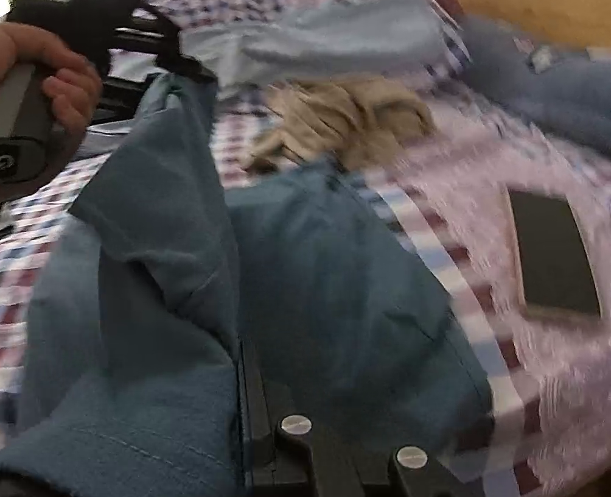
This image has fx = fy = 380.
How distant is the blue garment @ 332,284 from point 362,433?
approx 3.8 in
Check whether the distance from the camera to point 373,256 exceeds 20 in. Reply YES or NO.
NO
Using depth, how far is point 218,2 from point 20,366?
Roughly 41.1 in.
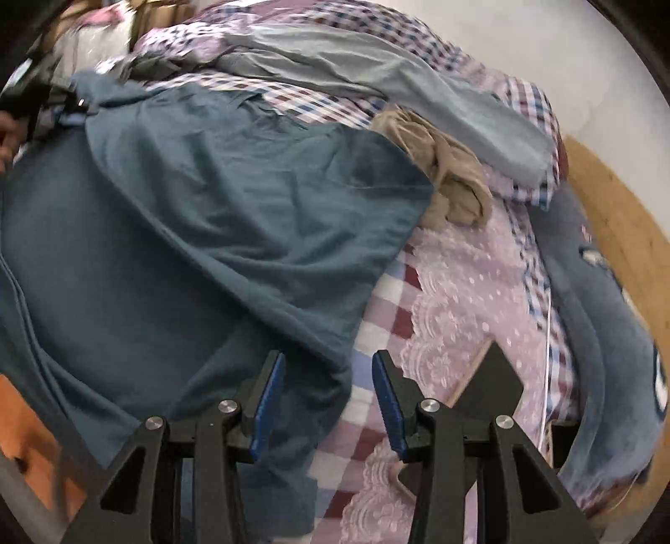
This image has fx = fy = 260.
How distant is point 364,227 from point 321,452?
approx 6.9 in
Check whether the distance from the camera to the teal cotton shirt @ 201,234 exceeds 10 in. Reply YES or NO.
NO
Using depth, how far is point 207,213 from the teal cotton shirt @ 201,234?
Roughly 0.8 in.
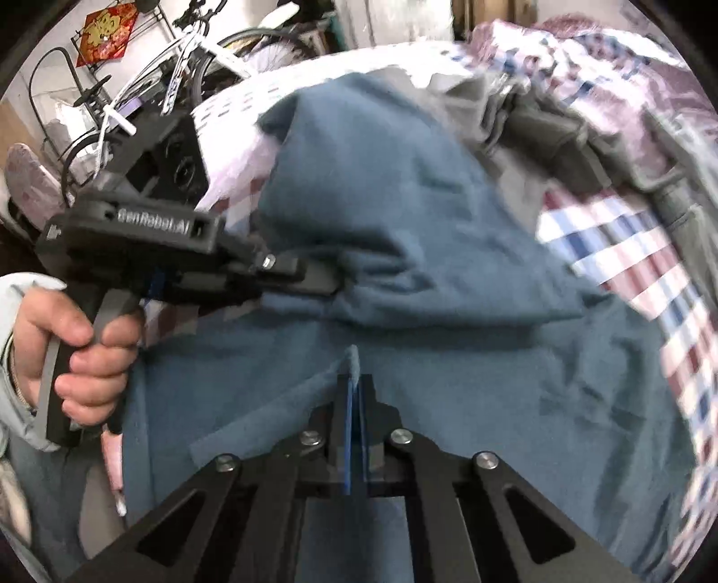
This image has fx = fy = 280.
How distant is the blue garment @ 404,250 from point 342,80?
approx 6.0 in
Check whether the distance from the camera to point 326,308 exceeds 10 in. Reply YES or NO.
NO
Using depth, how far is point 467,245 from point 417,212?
Roughly 1.3 in.
